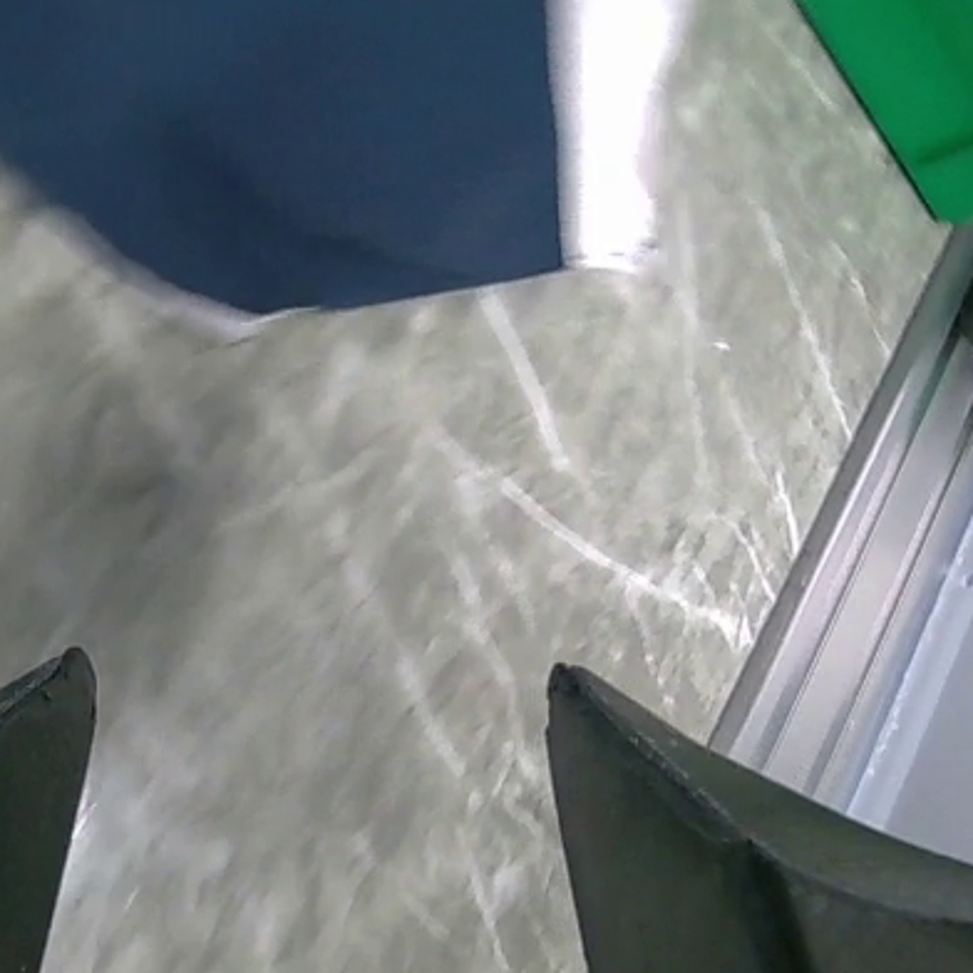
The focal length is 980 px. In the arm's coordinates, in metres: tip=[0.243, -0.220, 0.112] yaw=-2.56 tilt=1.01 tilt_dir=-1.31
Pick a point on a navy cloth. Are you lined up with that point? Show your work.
Navy cloth: pixel (291, 137)
Spot straight below the gripper: (149, 657)
Error right in the image ≈ 0.031 m
Error up in the image ≈ 0.134 m
Image right, in the arm's axes = (cos(yaw), sin(yaw)) = (cos(-2.56), sin(-2.56)) = (-0.836, -0.549)
Image up, in the arm's axes = (-sin(yaw), cos(yaw)) = (0.549, -0.836)
Move = error right × image right + error up × image up = 0.031 × (-0.836, -0.549) + 0.134 × (0.549, -0.836) = (0.048, -0.129) m
New position = tip + move = (0.243, -0.220) + (0.048, -0.129) = (0.291, -0.349) m
Length of the move = √(0.048² + (-0.129)²) = 0.138 m
Lined up (within 0.02 m)? 0.138 ≥ 0.02, so no
